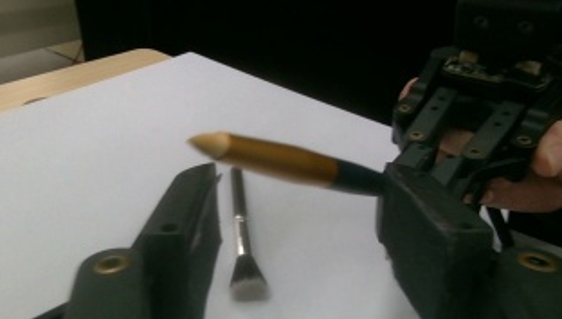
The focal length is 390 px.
What's the spatial distance between the point at [280, 289] and the small brush at [242, 244] (cm)? Digits only.
=> 4.5
More than 10 cm between the camera and the point at [117, 265]?
=> no
So which is further, the small brush at [242, 244] or the point at [330, 200]?
=> point at [330, 200]
Of the point at [101, 76] and the point at [94, 229], which one is farther from the camera?
=> point at [101, 76]
Determine whether the point at [280, 289] is positioned at a distance of less than 20 cm from the camera.
=> no
